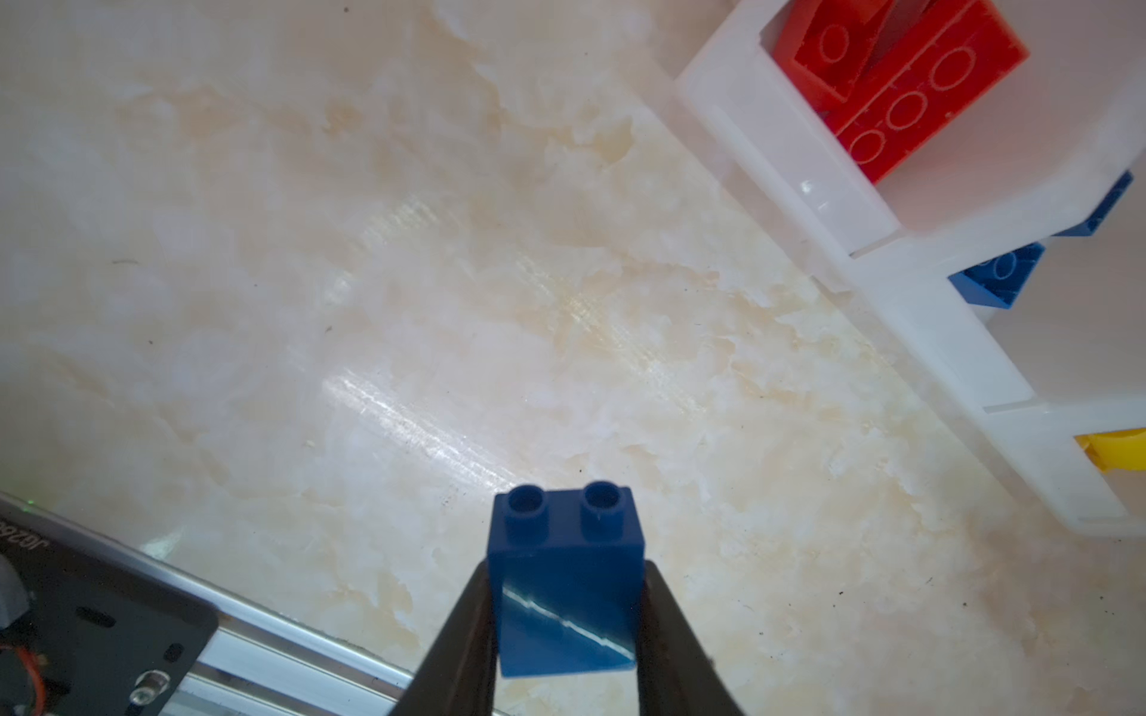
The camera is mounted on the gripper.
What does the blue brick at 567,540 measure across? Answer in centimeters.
My estimate is 3.1 cm.
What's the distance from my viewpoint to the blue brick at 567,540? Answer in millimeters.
79 mm or so.
